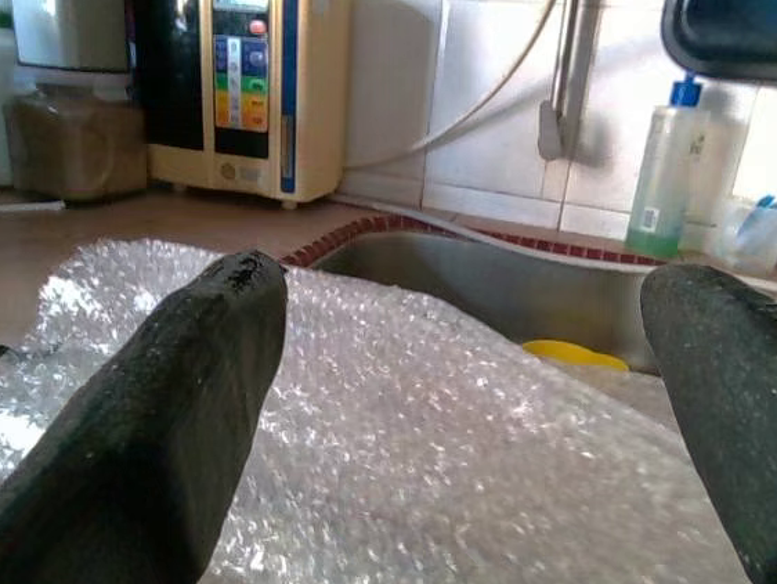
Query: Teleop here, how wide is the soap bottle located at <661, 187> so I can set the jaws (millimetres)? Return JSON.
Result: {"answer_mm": 50}
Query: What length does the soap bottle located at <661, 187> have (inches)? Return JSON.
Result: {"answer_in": 7.9}
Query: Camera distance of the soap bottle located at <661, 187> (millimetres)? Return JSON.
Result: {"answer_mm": 623}
